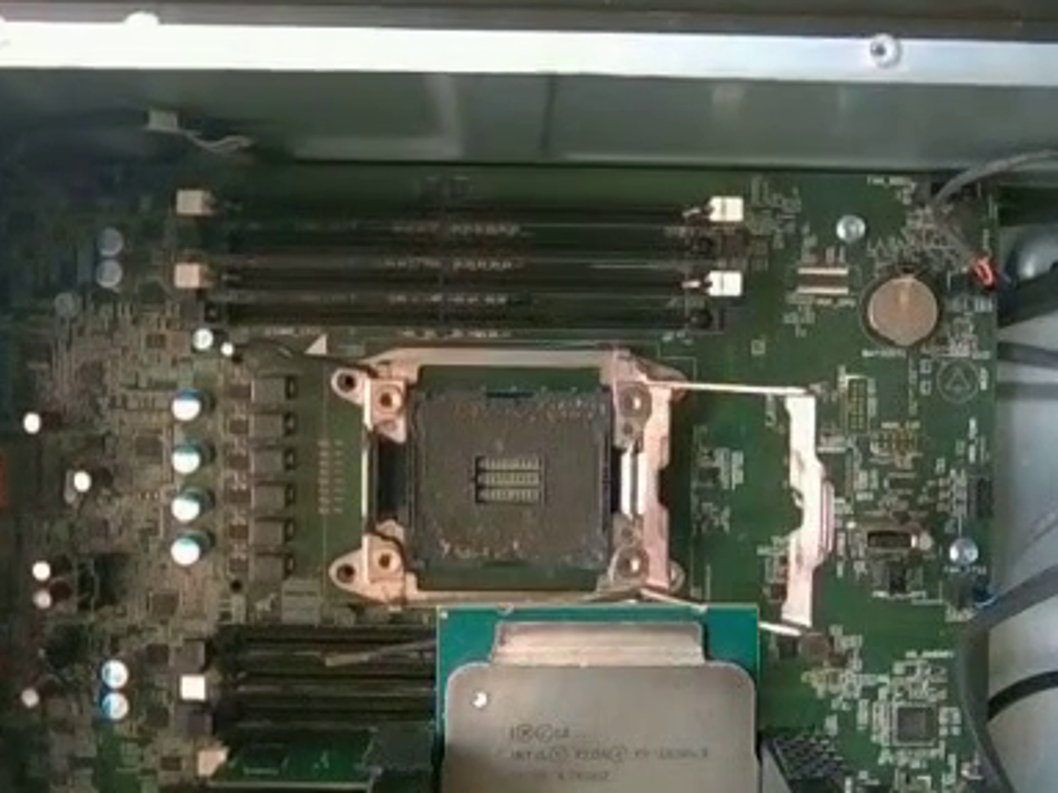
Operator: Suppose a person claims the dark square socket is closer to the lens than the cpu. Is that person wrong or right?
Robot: wrong
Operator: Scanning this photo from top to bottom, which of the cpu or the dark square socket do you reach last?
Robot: the cpu
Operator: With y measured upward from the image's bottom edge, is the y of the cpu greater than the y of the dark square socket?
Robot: no
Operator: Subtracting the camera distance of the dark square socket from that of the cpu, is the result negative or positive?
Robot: negative
